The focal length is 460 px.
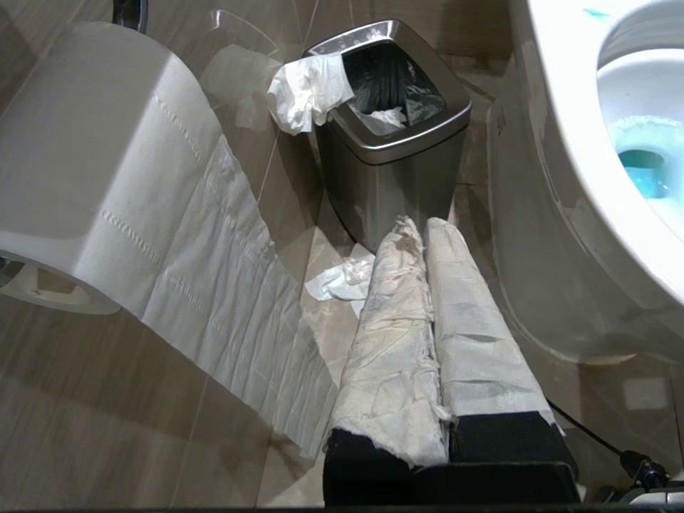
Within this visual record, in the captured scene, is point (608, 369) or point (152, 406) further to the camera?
point (608, 369)

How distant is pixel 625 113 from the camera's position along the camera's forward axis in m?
0.556

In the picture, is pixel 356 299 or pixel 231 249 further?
pixel 356 299

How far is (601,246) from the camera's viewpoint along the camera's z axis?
36.4cm

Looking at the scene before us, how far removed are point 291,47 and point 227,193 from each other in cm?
44.7

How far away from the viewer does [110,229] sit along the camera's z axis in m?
0.162

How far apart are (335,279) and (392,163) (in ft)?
0.888

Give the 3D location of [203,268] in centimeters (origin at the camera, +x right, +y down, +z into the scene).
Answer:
(-6.5, 0.6, 22.6)

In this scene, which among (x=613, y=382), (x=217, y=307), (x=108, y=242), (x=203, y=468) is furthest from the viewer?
(x=613, y=382)

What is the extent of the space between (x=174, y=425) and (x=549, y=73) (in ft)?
1.581

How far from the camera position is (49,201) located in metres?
0.154

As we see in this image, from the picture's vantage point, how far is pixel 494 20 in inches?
37.70

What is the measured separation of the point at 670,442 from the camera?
2.054 feet

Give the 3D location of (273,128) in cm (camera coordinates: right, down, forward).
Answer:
(-8.4, -16.2, 59.4)

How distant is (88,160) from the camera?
162mm

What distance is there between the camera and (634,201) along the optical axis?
1.184 feet

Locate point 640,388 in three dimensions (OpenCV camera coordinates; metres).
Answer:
(0.457, 0.202, 0.664)

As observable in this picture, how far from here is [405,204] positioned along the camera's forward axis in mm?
699

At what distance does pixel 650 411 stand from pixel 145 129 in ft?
2.515

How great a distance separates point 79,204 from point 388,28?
63.3 centimetres

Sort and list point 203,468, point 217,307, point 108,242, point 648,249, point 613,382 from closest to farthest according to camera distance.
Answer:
point 108,242, point 217,307, point 648,249, point 203,468, point 613,382

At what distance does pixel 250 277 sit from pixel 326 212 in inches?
24.35

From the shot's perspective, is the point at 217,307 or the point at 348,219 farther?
the point at 348,219
